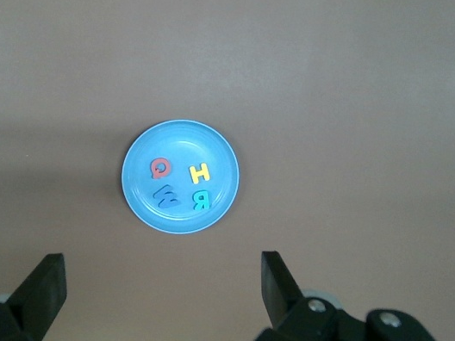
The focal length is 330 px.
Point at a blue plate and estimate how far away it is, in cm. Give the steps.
Position in the image: (181, 175)
Endpoints: (121, 176), (239, 176)
Span in pixels = 239 - 121 = 118 px
True span ≈ 19.7 cm
Distance from the camera = focal length * true span / span in pixels = 330 * 19.7 / 118 = 55.1 cm
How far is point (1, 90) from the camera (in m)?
0.55
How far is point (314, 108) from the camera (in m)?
0.58
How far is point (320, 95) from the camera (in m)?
0.57
